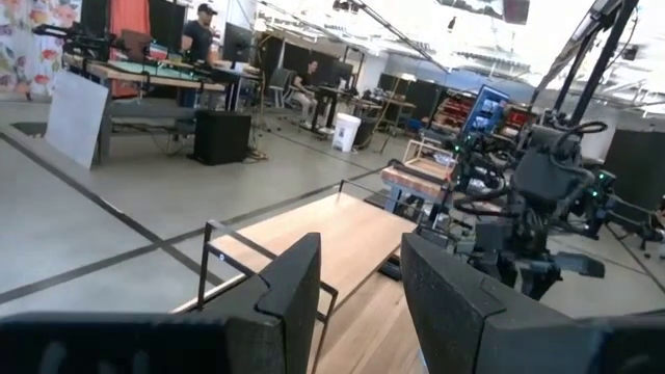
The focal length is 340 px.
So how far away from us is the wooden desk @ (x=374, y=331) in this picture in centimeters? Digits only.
59.3

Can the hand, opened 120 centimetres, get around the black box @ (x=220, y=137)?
Yes.

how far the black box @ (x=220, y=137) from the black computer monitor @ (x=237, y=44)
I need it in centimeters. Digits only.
141.7

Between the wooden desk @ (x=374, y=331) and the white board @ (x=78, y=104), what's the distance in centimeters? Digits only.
350.5

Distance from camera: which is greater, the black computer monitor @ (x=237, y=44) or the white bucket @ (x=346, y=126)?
white bucket

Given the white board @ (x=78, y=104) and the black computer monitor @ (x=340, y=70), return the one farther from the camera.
black computer monitor

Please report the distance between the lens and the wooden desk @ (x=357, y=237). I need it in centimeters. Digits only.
59.3

